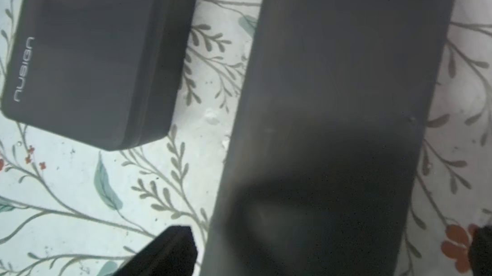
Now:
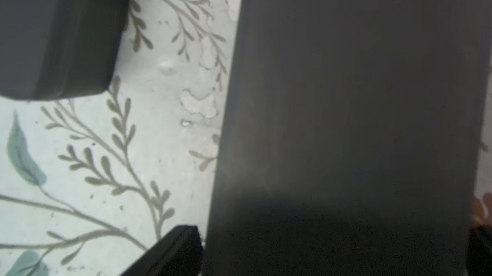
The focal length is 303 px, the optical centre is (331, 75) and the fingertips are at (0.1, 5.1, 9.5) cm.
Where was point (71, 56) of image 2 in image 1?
[144, 116]
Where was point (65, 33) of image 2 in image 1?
[140, 99]
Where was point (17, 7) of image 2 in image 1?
[108, 82]
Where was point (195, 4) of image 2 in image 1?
[232, 68]
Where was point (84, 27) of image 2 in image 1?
[153, 92]
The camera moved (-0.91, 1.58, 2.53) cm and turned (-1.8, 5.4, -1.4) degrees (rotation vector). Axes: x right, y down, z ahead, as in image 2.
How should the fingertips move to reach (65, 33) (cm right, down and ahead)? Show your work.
Same point in image 1: (140, 99)
Lens distortion: small
Corrected for the turn = (140, 99) rotated by (1.8, -5.4, 1.4) degrees = (97, 85)
Shift in y = 85 - 33 = 52 px
Pixels from centre = 85 - 75 = 10 px
Depth = (focal length * move down - pixels from centre * move ahead) / shift = (303 * 1.58 - 10 * 2.53) / 52 = (478.74 - 25.3) / 52 = 453.44 / 52 = 8.7 cm
Right of the camera = (x - centre x) * depth / focal length = (65 - 331) * 8.7 / 303 = -7.6 cm
Down from the camera = (y - centre y) * depth / focal length = (33 - 75) * 8.7 / 303 = -1.2 cm
From the fingertips = (right, down, depth) - fingertips = (-7.6, -1.2, 8.7) - (0.1, 5.1, 9.5) = (-7.7, -6.3, -0.8) cm
Is that point where the fingertips would close? no
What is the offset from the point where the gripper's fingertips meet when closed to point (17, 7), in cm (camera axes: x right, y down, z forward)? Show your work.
Same point in image 1: (108, 82)
Lens distortion: small
Corrected for the turn = (108, 82) rotated by (1.8, -5.4, 1.4) degrees = (61, 66)
Shift in y = 66 - 7 = 59 px
Pixels from centre = 66 - 75 = -9 px
Depth = (focal length * move down - pixels from centre * move ahead) / shift = (303 * 1.58 - (-9) * 2.53) / 59 = (478.74 - (-22.77)) / 59 = 501.51 / 59 = 8.5 cm
Right of the camera = (x - centre x) * depth / focal length = (17 - 331) * 8.5 / 303 = -8.8 cm
Down from the camera = (y - centre y) * depth / focal length = (7 - 75) * 8.5 / 303 = -1.9 cm
From the fingertips = (right, down, depth) - fingertips = (-8.8, -1.9, 8.5) - (0.1, 5.1, 9.5) = (-8.9, -7.0, -1.0) cm
Is that point where the fingertips would close? no
